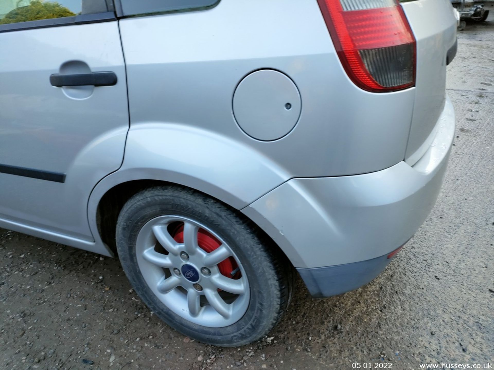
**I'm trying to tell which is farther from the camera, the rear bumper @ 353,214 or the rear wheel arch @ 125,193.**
The rear wheel arch is more distant.

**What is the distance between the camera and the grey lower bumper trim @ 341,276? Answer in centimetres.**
About 151.1 centimetres from the camera.

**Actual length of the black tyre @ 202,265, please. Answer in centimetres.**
Maybe 56.8 centimetres.

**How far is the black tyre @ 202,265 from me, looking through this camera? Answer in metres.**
The camera is 1.644 metres from the black tyre @ 202,265.

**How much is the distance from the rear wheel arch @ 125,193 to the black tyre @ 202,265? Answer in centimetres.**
~32.9 centimetres

